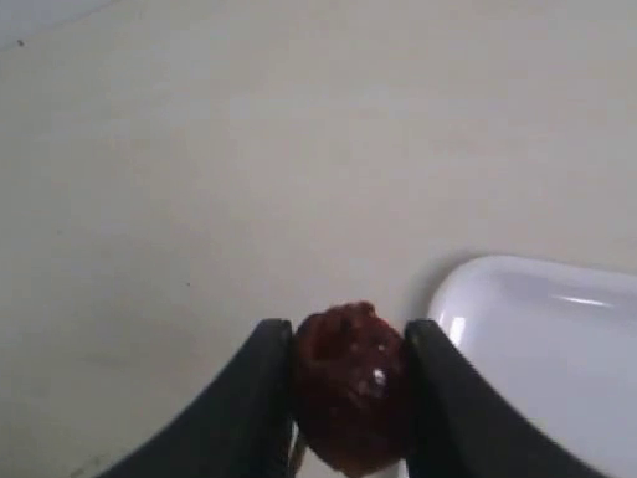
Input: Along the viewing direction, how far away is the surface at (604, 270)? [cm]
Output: 22.7 cm.
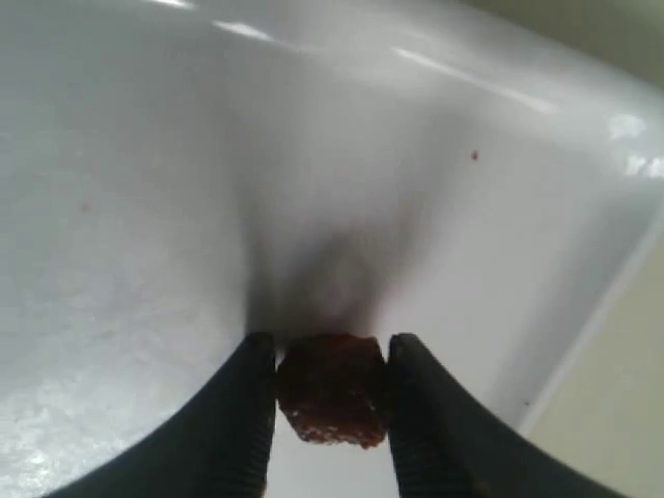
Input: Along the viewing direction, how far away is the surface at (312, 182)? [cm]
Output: 10.4 cm.
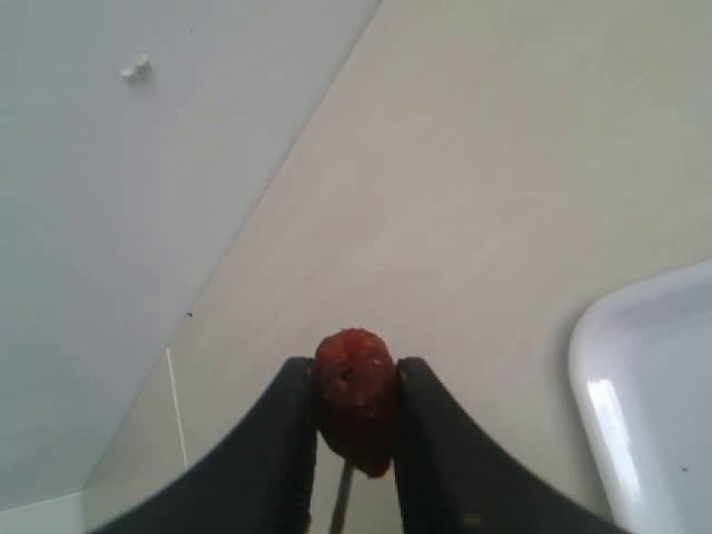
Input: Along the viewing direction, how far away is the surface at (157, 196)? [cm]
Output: 43.6 cm.
